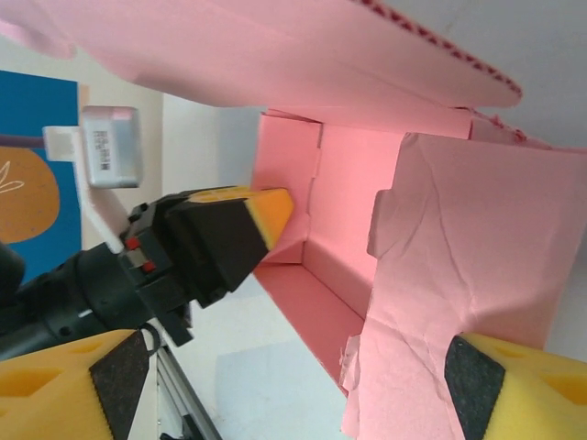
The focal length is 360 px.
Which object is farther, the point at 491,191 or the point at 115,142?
the point at 115,142

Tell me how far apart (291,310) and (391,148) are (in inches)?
3.93

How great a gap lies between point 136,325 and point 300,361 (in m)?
0.118

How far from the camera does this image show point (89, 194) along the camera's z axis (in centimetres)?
18.6

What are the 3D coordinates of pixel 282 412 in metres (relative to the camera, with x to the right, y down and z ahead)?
(-0.007, 0.155, 0.289)

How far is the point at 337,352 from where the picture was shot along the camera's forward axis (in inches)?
6.60

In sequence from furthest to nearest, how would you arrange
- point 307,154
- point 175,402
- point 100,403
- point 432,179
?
point 175,402
point 307,154
point 432,179
point 100,403

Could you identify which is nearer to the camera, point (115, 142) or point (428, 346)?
point (428, 346)

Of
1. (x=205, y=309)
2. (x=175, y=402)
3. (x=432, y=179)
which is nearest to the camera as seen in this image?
(x=432, y=179)

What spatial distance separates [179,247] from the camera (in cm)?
20.8

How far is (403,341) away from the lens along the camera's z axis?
4.20 inches

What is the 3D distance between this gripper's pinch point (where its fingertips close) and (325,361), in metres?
0.075

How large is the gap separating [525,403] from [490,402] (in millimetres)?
12

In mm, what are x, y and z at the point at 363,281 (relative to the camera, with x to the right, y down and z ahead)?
(39, 33, 195)

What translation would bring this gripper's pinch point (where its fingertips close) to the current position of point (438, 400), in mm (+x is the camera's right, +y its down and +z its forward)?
(39, 15, 3)

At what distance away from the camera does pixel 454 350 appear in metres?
0.090

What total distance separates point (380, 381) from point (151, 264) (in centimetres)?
12.7

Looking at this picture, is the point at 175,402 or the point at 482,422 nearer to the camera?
the point at 482,422

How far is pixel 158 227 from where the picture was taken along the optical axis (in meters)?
0.195

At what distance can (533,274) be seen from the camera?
8.0 cm

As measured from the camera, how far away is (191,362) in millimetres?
518

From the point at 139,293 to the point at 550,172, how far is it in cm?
17.5

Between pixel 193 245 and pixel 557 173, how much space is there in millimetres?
178

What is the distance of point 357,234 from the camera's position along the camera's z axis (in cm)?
20.0

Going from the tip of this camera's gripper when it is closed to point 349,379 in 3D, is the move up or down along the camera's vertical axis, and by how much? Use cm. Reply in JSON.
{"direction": "down", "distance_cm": 2.4}

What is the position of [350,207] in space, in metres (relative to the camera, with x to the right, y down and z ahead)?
(0.034, -0.007, 0.205)

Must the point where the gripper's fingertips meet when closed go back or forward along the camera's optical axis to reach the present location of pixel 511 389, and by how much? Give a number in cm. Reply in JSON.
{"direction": "back", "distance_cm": 2.6}
